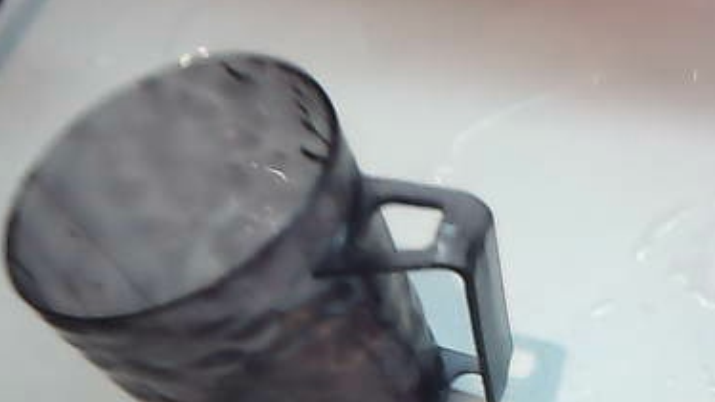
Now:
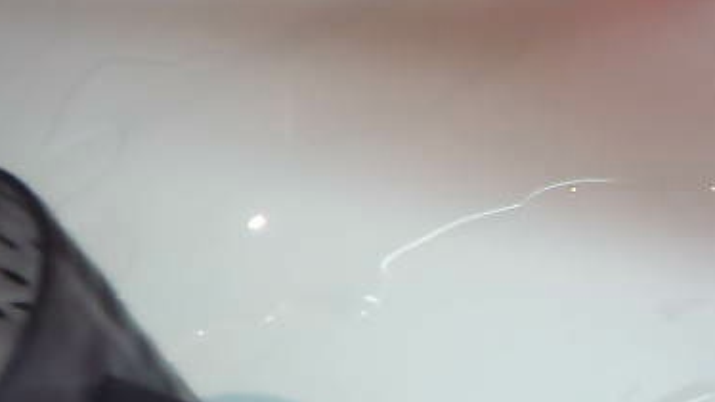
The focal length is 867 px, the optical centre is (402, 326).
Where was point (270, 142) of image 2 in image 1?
[351, 61]
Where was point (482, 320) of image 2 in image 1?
[531, 175]
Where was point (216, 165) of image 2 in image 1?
hidden
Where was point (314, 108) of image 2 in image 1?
[383, 34]
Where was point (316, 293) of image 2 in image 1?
[404, 166]
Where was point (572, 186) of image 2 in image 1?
[591, 80]
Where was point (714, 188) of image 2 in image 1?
[694, 75]
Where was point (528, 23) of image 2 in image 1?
out of view
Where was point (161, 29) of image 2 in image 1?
out of view
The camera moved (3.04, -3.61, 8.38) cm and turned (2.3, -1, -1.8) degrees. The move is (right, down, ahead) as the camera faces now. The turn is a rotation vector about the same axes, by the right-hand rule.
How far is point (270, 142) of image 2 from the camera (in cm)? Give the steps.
Same point in image 1: (351, 61)
Lens distortion: small
Corrected for the turn = (351, 61) rotated by (-2.3, 1, 1.8) degrees = (374, 98)
Shift in x = 374 - 270 = 104 px
Pixels from centre = 374 - 402 = -28 px
Depth = (focal length · move right - pixels from centre · move ahead) / shift = (867 · 3.04 - (-28) · 8.38) / 104 = (2635.68 - (-234.64)) / 104 = 2870.32 / 104 = 27.6 cm
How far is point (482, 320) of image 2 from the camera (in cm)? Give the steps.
Same point in image 1: (531, 175)
Lens distortion: small
Corrected for the turn = (531, 175) rotated by (-2.3, 1, 1.8) degrees = (550, 215)
Shift in y = 215 - 320 = -105 px
Pixels from centre = 215 - 326 = -111 px
Depth = (focal length · move down - pixels from centre · move ahead) / shift = (867 · (-3.61) - (-111) · 8.38) / (-105) = (-3129.87 - (-930.18)) / (-105) = -2199.69 / (-105) = 20.9 cm
